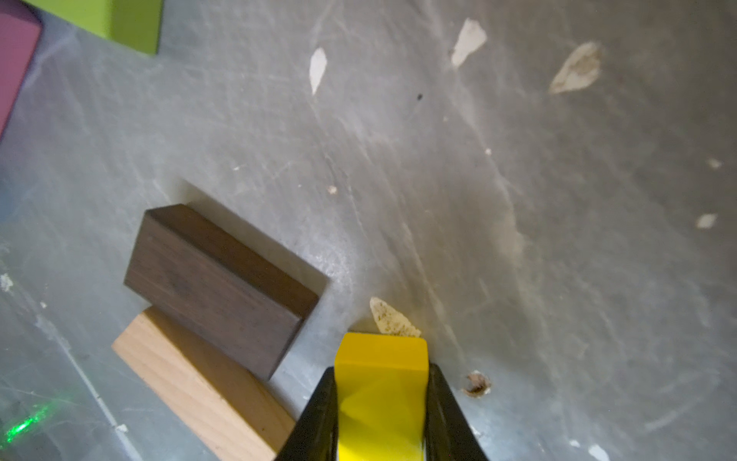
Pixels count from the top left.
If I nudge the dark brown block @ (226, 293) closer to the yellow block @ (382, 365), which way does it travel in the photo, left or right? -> Right.
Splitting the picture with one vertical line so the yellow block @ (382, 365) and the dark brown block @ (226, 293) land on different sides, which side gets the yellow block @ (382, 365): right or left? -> Right.
